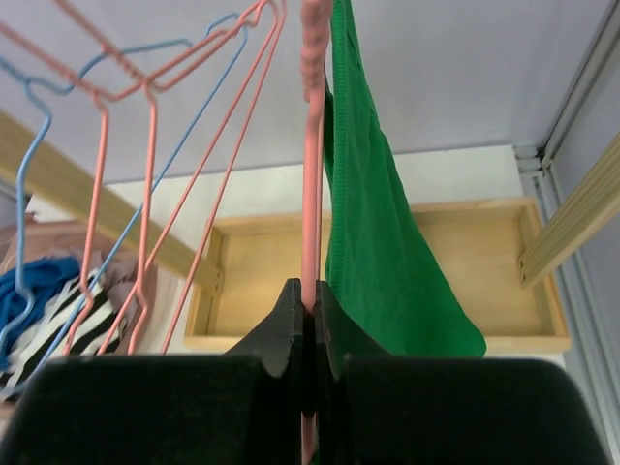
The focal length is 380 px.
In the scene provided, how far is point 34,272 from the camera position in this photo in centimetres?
65.1

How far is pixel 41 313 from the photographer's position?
24.90 inches

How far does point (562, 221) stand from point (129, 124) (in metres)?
0.714

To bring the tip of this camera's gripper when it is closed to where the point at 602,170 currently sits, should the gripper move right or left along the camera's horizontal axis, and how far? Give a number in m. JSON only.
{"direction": "right", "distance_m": 0.262}

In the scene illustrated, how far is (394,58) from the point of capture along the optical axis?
0.557 m

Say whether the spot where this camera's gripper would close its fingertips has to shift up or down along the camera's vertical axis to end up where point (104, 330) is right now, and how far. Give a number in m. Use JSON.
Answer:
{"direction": "down", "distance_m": 0.137}

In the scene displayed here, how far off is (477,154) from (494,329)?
1.098 ft

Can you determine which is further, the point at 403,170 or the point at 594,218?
the point at 403,170

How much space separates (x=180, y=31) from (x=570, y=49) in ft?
1.816

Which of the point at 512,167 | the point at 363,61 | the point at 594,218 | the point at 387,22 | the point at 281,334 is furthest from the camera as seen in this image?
the point at 512,167

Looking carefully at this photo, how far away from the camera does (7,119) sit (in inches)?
12.37

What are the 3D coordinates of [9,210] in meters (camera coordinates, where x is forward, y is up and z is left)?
(0.912, 0.063, 0.741)

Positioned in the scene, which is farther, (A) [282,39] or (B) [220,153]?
(B) [220,153]

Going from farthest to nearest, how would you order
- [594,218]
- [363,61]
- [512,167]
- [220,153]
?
[220,153], [512,167], [363,61], [594,218]

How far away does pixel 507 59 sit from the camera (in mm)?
553

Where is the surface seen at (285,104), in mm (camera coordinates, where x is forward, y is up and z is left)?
(647, 226, 49)

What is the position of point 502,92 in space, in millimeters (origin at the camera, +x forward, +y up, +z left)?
(608, 233, -305)

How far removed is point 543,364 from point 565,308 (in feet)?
2.184

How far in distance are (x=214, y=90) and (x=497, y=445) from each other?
660mm

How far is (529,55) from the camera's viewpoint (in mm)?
545

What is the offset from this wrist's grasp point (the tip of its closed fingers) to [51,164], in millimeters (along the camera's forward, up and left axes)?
(205, 88, 246)

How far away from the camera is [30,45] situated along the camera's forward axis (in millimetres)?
542

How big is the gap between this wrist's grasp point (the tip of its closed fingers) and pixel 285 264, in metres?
0.545

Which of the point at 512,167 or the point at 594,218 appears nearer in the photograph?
the point at 594,218

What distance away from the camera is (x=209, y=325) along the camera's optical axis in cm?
66.2

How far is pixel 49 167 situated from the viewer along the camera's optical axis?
35.2 centimetres

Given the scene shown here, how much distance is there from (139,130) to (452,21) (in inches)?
22.36
